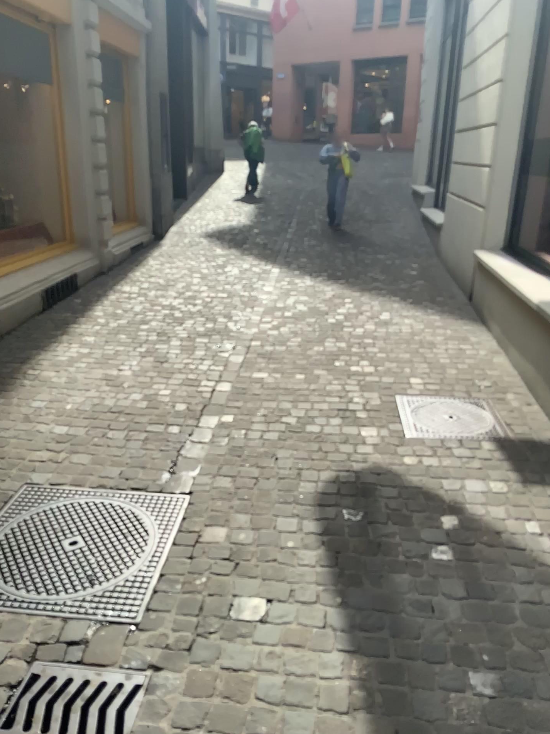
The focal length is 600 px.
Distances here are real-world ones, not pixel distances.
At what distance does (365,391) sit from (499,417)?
2.82 ft

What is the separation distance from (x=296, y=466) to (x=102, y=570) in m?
1.13

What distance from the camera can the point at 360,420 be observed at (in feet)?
12.0

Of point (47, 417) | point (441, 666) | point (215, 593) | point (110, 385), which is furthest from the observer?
point (110, 385)

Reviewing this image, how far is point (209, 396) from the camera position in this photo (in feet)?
13.1

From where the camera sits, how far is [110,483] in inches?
117

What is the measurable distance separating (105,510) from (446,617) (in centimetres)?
154

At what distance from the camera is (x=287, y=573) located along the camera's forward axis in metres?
2.36

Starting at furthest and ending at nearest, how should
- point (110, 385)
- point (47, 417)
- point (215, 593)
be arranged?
point (110, 385) > point (47, 417) > point (215, 593)

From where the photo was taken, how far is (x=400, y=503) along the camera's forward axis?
9.24 ft

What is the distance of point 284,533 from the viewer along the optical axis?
2617mm

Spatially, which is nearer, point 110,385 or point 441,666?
point 441,666

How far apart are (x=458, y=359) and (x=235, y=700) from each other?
10.9 ft

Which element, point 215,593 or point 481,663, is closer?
point 481,663

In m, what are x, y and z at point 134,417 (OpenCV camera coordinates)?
(-0.85, 0.30, 3.66)

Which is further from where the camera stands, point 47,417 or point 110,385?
point 110,385

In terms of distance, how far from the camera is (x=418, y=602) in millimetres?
2211

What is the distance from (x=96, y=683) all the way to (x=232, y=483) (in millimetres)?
1220

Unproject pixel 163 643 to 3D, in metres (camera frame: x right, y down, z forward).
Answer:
(-0.37, 0.93, 2.04)

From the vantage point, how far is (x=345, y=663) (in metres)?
1.96

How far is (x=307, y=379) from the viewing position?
4.27 metres

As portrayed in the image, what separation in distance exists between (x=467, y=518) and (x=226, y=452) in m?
1.28

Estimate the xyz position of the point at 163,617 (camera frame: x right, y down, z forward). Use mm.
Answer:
(-396, 885, 2151)
